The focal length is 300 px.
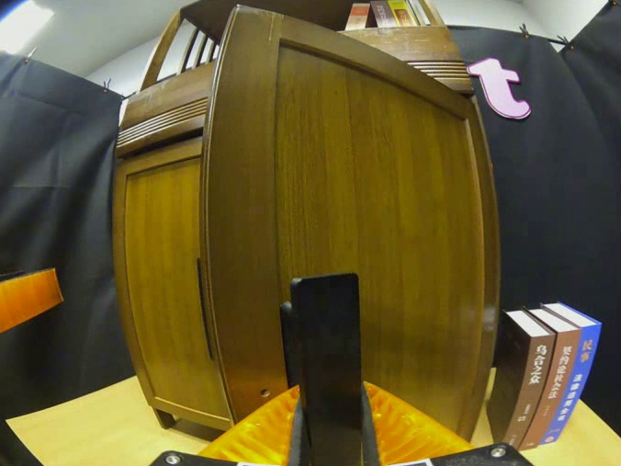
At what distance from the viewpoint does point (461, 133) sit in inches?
10.95

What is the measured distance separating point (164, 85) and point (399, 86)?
437 mm

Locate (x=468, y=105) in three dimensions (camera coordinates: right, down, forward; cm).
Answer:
(18.6, -17.8, 28.5)

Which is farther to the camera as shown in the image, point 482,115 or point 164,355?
point 482,115

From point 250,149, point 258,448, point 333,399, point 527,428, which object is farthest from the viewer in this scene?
point 527,428

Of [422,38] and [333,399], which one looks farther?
[422,38]

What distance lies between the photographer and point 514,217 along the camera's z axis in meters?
0.70

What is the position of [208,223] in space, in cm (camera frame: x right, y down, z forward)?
(-5.0, -0.6, 14.0)

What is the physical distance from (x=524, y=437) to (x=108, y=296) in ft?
5.00

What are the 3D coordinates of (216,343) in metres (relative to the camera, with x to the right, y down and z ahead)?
(-0.050, 0.064, 0.138)

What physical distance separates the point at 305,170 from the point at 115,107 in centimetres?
142.3

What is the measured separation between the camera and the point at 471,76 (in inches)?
29.55

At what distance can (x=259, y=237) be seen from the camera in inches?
6.10

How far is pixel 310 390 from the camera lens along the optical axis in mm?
112

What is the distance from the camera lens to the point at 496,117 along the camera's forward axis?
728 millimetres

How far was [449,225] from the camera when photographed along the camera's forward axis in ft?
0.82

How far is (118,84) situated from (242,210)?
155.1cm

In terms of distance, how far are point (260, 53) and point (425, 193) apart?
18.0cm

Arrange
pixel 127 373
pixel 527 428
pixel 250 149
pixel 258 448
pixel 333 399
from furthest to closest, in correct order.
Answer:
pixel 127 373
pixel 527 428
pixel 250 149
pixel 333 399
pixel 258 448

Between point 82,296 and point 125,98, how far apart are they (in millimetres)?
1049

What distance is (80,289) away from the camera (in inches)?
38.88

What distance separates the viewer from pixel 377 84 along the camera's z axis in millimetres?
214

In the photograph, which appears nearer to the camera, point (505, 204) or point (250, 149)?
point (250, 149)
